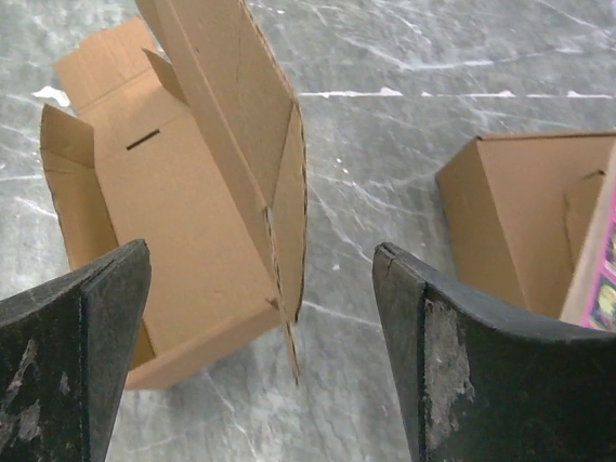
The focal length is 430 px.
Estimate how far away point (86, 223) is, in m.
0.291
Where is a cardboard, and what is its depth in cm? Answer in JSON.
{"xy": [590, 302], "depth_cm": 22.8}
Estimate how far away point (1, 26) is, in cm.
38.4
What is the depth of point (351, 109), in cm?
38.7
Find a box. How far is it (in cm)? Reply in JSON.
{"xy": [503, 186], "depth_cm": 29.9}
